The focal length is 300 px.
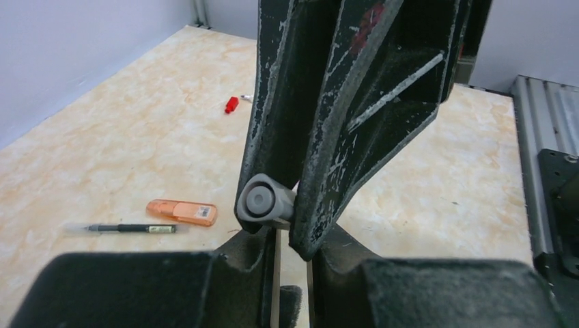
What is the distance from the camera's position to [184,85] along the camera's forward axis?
1.758 feet

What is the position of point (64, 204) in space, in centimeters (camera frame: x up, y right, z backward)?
(-5.1, -28.8, -36.5)

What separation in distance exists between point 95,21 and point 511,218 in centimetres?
72.0

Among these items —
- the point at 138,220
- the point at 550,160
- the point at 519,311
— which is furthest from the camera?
the point at 550,160

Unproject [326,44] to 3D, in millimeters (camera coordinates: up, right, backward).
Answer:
(34, 9, -84)

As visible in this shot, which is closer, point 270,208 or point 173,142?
point 270,208

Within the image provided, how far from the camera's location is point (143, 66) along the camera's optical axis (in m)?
0.575

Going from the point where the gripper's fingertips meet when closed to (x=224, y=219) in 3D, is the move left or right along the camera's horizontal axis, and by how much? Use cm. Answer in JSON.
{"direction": "left", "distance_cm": 8.4}

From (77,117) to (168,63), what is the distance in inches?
7.73

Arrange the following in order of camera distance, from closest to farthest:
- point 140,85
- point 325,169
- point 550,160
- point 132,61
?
point 325,169 < point 550,160 < point 140,85 < point 132,61

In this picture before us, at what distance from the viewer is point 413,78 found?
0.092 metres

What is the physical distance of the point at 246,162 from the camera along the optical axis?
0.082 meters

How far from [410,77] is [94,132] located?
49.7cm

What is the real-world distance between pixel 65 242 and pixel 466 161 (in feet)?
1.725

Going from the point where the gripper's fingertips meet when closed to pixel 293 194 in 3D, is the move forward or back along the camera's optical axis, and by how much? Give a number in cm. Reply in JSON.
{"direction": "back", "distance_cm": 7.0}

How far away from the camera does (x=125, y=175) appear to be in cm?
39.6

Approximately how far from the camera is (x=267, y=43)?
0.081 meters

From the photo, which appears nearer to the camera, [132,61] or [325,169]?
[325,169]

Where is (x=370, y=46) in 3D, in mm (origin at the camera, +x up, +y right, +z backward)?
(28, 18, -69)

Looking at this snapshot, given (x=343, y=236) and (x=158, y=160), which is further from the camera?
(x=158, y=160)

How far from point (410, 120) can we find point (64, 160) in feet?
1.568

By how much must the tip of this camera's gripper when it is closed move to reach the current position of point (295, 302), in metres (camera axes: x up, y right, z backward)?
(-0.101, 0.001, -0.106)

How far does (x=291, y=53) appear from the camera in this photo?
79 mm

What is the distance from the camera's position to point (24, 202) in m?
0.366

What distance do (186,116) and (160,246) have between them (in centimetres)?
22.6

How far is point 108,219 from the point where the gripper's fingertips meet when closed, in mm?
307

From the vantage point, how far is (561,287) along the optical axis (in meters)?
0.304
